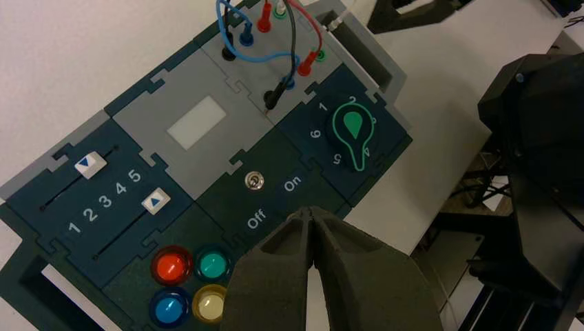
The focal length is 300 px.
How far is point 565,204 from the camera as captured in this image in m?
0.34

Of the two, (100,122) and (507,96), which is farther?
(507,96)

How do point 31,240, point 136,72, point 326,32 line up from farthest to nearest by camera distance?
point 136,72 → point 326,32 → point 31,240

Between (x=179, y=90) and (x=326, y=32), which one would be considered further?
(x=326, y=32)

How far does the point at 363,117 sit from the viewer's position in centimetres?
28.1

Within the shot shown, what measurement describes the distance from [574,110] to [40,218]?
1.529 feet

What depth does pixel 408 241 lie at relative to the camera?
15.69 inches

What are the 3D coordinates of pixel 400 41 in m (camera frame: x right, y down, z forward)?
(0.157, -0.181, 0.426)

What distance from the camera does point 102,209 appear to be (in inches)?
9.59

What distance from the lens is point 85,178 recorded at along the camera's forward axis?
0.797 feet

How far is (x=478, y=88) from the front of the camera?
0.45m

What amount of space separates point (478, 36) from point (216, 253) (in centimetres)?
49.4

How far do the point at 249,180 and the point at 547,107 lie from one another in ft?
0.98

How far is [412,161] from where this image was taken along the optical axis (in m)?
0.41

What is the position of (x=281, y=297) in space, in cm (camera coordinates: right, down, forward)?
(-0.2, 3.1, 7.0)

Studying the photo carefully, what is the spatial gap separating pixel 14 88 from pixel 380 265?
40.9 cm

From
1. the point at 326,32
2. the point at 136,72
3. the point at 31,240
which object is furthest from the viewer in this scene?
the point at 136,72

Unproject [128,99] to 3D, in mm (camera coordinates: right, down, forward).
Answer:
(-141, -58, 258)

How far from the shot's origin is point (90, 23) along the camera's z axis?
1.108ft

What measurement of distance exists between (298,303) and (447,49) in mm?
486

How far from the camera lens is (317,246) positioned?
0.405 feet

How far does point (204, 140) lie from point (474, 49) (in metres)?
0.43
